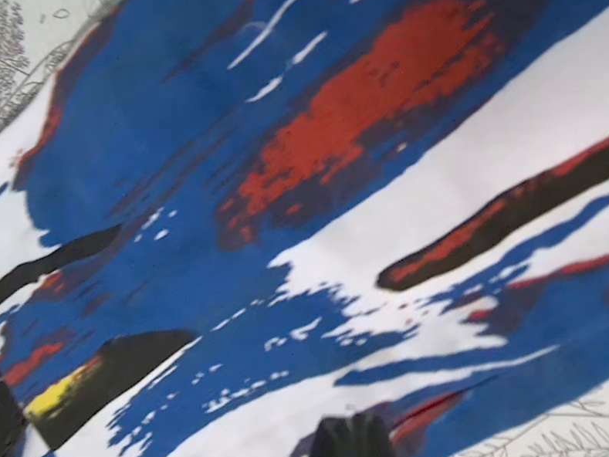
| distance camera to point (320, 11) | 6.1 inches. |
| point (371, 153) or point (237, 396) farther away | Point (237, 396). |
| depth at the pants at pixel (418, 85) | 5.9 inches. |
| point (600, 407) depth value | 6.4 inches. |
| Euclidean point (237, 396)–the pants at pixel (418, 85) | 5.7 inches. |
